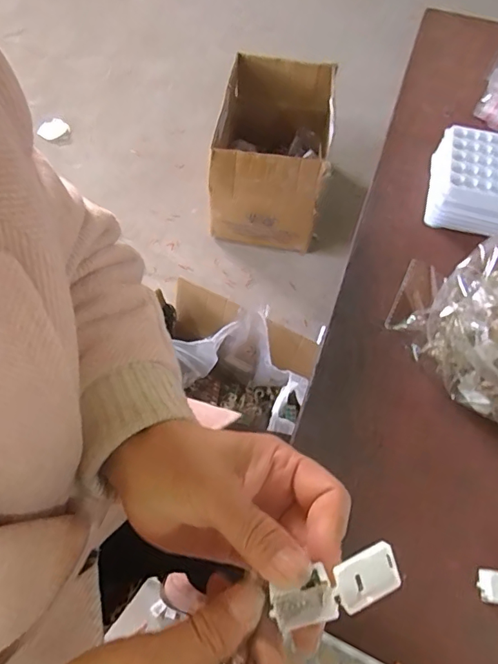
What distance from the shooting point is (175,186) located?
1.404 meters

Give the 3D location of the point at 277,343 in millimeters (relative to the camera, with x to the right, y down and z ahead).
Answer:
(49, 19, 899)

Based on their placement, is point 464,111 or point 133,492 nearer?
point 133,492

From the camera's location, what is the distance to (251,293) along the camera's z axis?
1265 millimetres

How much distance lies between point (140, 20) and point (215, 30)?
314 mm

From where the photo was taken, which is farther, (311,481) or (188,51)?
(188,51)

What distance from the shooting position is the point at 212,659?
0.198 m

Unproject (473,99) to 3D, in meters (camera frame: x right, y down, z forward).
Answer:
(0.243, -0.256, 0.528)

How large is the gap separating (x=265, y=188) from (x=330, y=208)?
18.35 inches

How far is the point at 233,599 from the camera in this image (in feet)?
0.696

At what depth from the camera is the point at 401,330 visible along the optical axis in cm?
41.3

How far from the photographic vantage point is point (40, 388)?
0.238m

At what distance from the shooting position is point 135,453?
0.841 feet

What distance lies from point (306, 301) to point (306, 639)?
1053 mm

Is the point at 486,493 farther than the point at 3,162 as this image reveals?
Yes

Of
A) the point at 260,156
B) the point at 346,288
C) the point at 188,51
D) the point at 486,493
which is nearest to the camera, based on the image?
the point at 486,493

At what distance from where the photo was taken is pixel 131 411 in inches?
10.52

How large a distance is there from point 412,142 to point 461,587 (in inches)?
16.08

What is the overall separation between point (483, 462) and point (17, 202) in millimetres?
355

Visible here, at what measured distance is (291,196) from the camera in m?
1.121

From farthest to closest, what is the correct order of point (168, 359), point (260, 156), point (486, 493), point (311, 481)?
point (260, 156)
point (486, 493)
point (168, 359)
point (311, 481)

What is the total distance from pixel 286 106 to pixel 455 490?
1181mm

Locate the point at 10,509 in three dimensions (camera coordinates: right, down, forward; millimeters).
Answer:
(-119, 88, 238)
